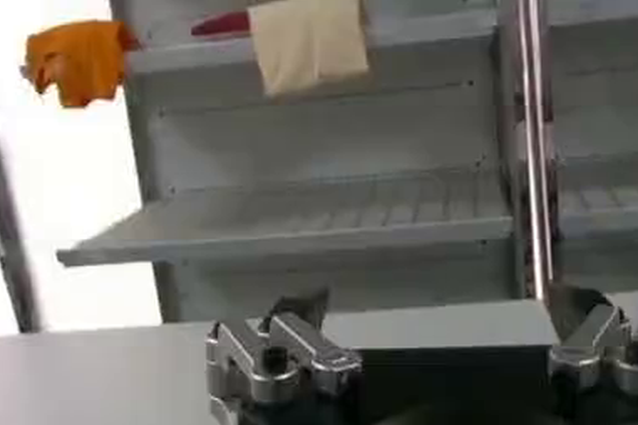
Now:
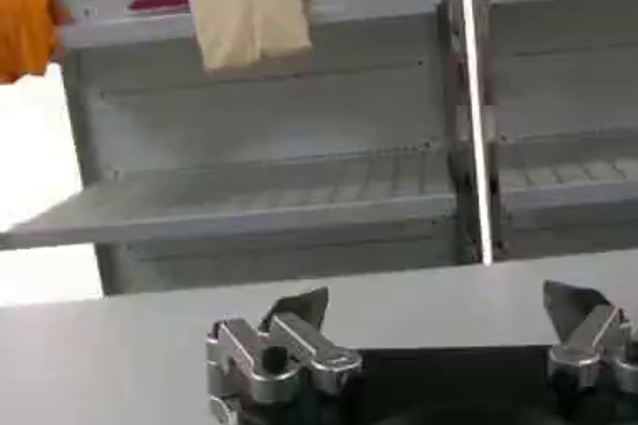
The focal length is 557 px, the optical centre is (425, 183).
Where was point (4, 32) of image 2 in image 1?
[77, 59]
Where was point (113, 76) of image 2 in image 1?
[174, 98]
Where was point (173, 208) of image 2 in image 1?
[230, 227]
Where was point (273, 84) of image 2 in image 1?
[327, 105]
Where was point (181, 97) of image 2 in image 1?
[238, 118]
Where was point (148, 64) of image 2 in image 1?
[207, 86]
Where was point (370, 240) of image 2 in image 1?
[421, 260]
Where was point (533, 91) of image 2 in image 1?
[587, 111]
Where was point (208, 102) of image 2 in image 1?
[263, 123]
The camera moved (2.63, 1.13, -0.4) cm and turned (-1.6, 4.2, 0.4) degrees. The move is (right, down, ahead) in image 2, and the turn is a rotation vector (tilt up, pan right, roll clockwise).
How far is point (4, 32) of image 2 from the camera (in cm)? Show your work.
Match in image 1: (77, 59)
Lens distortion: too large to triangulate
Estimated depth ≈ 95.0 cm
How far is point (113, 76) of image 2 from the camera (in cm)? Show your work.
Match in image 1: (174, 98)
Lens distortion: small
With the camera's turn undone = (174, 98) rotated by (1.6, -4.2, -0.4) degrees = (121, 81)
Shift in x = 121 - 113 = 8 px, too small to triangulate
Estimated depth ≈ 134.1 cm
